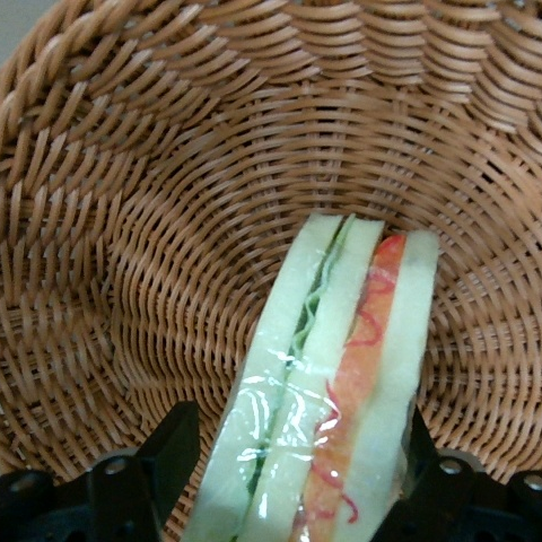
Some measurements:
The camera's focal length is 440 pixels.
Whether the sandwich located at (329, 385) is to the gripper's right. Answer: yes
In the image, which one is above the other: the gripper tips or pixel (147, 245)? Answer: pixel (147, 245)
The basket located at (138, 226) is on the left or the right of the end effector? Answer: left
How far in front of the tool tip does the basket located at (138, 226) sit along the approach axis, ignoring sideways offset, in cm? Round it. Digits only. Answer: 4
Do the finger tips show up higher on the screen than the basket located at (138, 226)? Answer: no
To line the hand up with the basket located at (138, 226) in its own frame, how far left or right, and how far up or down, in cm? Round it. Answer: 7 left, 7 up
